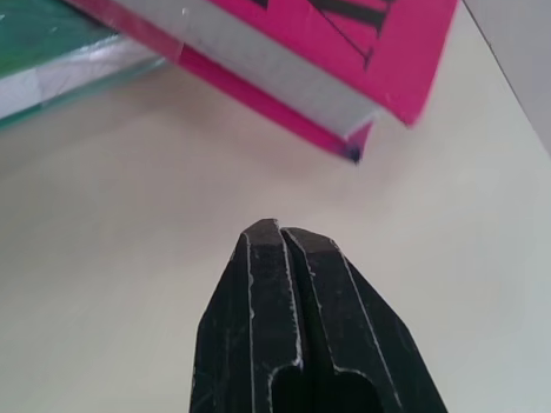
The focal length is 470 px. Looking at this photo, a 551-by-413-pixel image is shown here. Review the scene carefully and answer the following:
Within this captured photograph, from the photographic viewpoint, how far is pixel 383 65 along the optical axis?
0.389 ft

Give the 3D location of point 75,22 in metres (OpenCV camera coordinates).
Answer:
(-0.055, -0.051, 0.122)

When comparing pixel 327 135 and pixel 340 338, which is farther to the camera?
pixel 327 135

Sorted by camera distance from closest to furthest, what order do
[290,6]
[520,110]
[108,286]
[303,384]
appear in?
[303,384]
[290,6]
[108,286]
[520,110]

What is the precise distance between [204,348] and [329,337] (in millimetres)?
17

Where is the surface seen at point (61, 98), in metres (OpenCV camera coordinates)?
(-0.069, -0.035, 0.144)

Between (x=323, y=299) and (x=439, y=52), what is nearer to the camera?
(x=323, y=299)

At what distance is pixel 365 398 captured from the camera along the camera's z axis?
6.0 centimetres

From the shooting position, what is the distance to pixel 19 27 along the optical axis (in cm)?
11.5

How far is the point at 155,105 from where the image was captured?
157mm

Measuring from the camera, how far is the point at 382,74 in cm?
11.8

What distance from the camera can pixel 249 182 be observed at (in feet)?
0.541

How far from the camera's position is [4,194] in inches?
5.26

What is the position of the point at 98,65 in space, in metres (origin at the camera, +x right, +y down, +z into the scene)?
(-0.051, -0.041, 0.129)

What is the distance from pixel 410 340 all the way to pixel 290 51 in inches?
2.92

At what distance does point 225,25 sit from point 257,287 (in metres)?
0.071

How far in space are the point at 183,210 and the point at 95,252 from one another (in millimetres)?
31

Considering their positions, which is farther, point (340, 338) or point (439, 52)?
point (439, 52)

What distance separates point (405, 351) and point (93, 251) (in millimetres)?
107

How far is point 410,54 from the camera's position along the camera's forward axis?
0.404ft

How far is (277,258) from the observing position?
77 millimetres

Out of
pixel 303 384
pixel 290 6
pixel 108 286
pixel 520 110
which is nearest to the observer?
pixel 303 384
